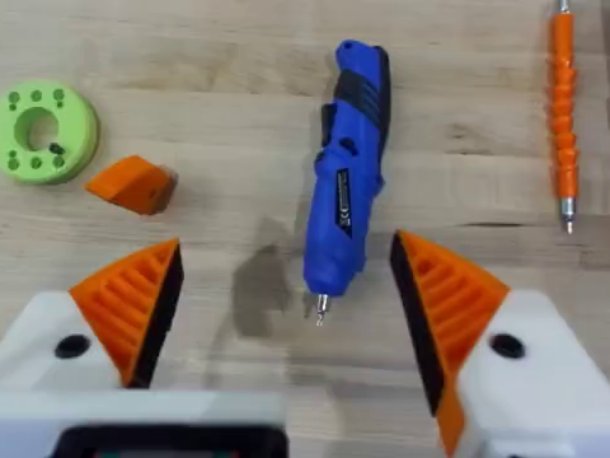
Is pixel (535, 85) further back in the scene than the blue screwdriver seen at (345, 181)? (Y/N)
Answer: Y
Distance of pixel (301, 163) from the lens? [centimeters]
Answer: 39.8 cm
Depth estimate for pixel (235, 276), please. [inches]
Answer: 15.3 in
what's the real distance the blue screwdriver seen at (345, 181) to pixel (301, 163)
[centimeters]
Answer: 5.9 cm
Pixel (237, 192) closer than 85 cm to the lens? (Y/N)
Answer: Y
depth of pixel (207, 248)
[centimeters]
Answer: 38.9 cm
